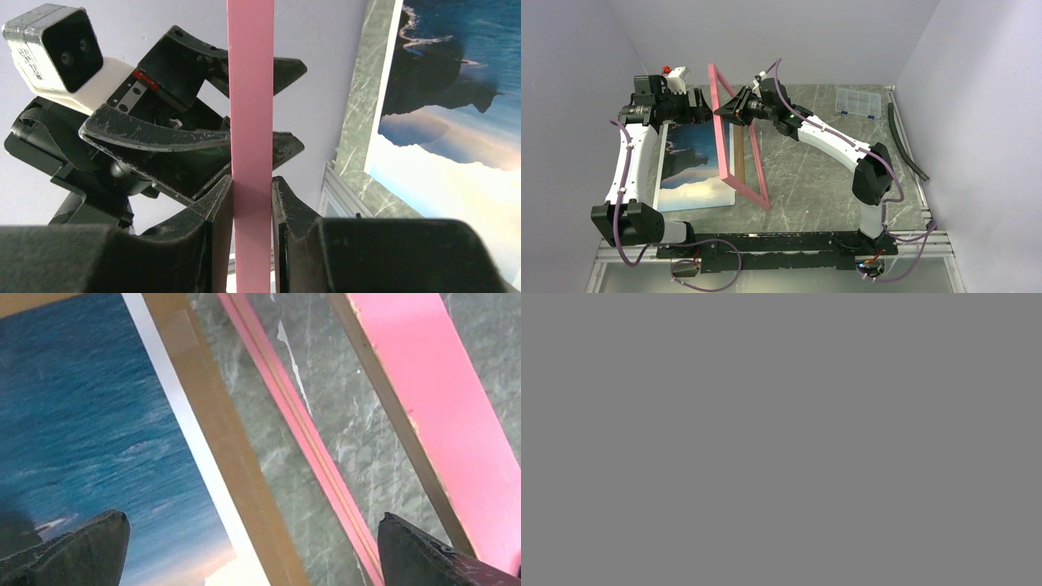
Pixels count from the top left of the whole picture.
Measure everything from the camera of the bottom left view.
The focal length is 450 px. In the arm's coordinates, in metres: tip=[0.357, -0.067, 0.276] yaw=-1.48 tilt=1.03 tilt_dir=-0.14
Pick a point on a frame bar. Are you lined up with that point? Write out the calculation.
Frame bar: at (422, 391)
Spot straight below the gripper: (158, 513)
Gap right in the image ≈ 0.024 m
Gap up in the image ≈ 0.031 m
Image right, in the arm's axes = (cos(yaw), sin(yaw)) = (cos(-1.48), sin(-1.48)) = (0.091, -0.996)
Image up, in the arm's axes = (-sin(yaw), cos(yaw)) = (0.996, 0.091)
Move = gap right × image right + gap up × image up = 0.024 × (0.091, -0.996) + 0.031 × (0.996, 0.091) = (0.033, -0.021) m
Goal = tip + move = (0.357, -0.067) + (0.033, -0.021) = (0.390, -0.088) m
Length of the move = √(0.033² + (-0.021)²) = 0.039 m
Lined up (within 0.02 m)? 0.039 ≥ 0.02, so no
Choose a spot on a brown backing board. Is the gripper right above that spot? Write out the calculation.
Brown backing board: at (236, 454)
Spot straight below the gripper: (158, 513)
Gap right in the image ≈ 0.069 m
Gap up in the image ≈ 0.055 m
Image right, in the arm's axes = (cos(yaw), sin(yaw)) = (cos(-1.48), sin(-1.48)) = (0.091, -0.996)
Image up, in the arm's axes = (-sin(yaw), cos(yaw)) = (0.996, 0.091)
Move = gap right × image right + gap up × image up = 0.069 × (0.091, -0.996) + 0.055 × (0.996, 0.091) = (0.061, -0.064) m
Goal = tip + move = (0.357, -0.067) + (0.061, -0.064) = (0.418, -0.131) m
Length of the move = √(0.061² + (-0.064)²) = 0.088 m
Lined up (within 0.02 m)? 0.088 ≥ 0.02, so no
